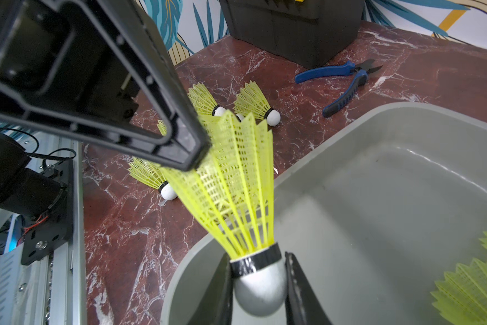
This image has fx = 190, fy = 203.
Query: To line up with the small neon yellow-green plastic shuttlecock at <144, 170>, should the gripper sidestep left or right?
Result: left
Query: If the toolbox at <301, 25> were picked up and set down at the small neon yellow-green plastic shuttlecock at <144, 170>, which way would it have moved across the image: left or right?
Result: left
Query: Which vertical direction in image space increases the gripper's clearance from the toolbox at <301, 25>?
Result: down
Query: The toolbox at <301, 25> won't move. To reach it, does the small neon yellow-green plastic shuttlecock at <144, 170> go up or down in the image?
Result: up
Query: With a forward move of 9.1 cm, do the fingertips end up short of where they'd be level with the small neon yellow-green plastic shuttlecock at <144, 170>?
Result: yes
